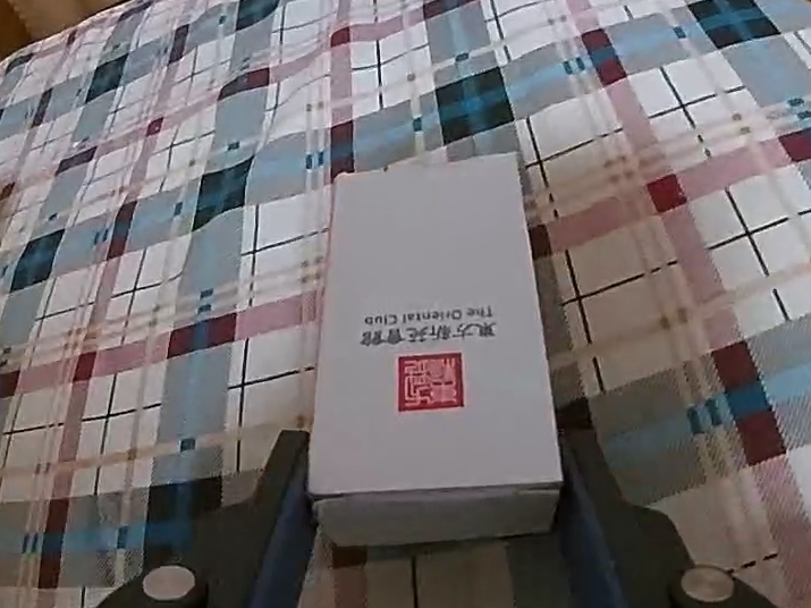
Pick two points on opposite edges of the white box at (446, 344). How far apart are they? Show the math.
True size ≈ 3.8 cm
Endpoints: (316, 361), (544, 332)
Size in the image = √((544 - 316)² + (361 - 332)²) = 230 px
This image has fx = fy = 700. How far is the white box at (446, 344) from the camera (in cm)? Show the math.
Distance = focal length × true size / size in the image = 700 × 3.8 / 230 = 11.6 cm
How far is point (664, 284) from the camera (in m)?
0.140
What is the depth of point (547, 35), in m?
0.201
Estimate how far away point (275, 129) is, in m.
0.219
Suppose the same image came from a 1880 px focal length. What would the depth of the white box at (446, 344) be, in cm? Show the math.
Distance = focal length × true size / size in the image = 1880 × 3.8 / 230 = 31.1 cm
